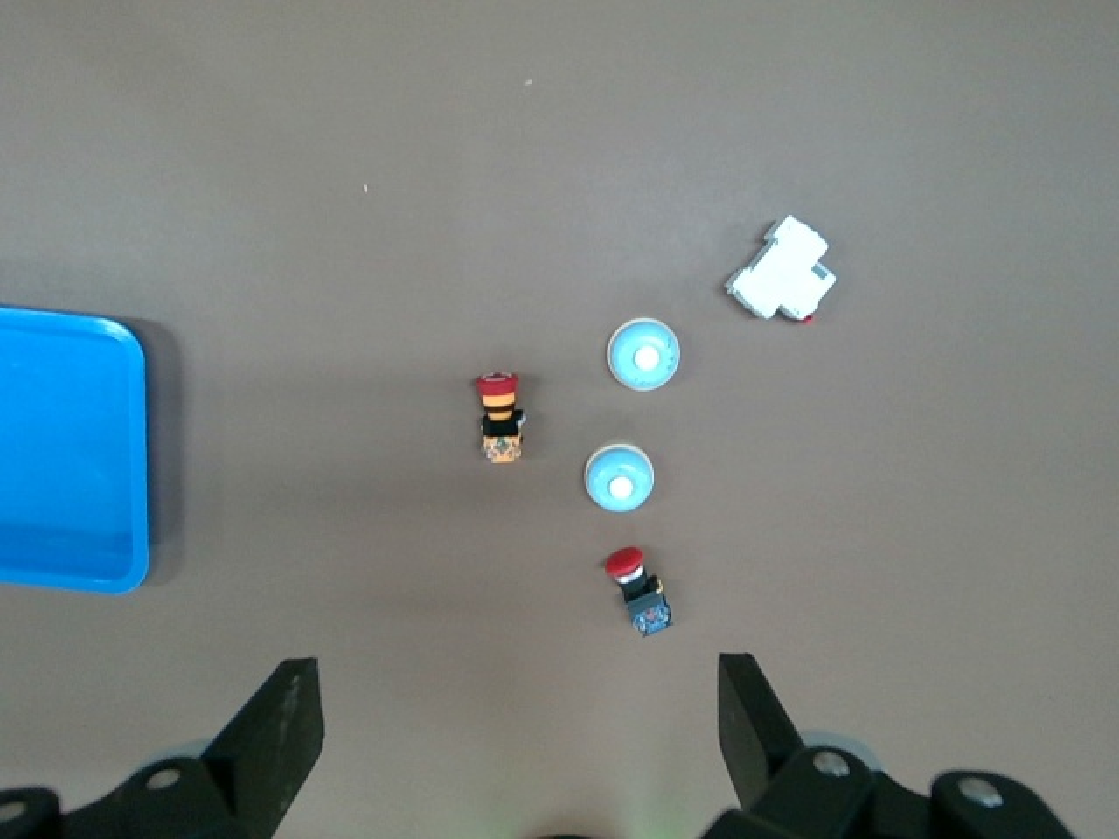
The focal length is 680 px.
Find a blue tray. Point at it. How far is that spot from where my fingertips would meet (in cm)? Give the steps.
Where the fingertips would meet: at (518, 668), depth ≈ 16.4 cm
Blue tray: at (72, 367), depth ≈ 62.7 cm
Ahead = object depth − fingertip depth = 62.7 − 16.4 = 46.3 cm
Right of the fingertips ≈ -44.9 cm
Down from the fingertips ≈ -11.1 cm
Total distance = √(ahead² + right² + down²) = √(46.3² + (-44.9)² + (-11.1)²) = 65.4 cm
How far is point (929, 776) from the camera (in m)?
0.687
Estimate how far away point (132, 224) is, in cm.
60.5
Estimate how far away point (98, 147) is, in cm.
59.3
